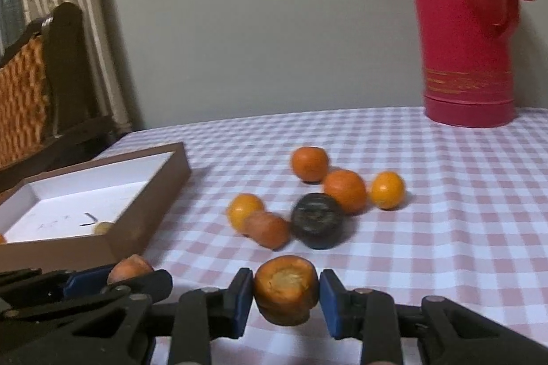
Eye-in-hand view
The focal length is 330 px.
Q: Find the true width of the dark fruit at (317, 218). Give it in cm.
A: 3.9
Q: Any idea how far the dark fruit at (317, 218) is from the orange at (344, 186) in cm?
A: 4.2
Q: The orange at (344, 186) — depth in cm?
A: 26.4
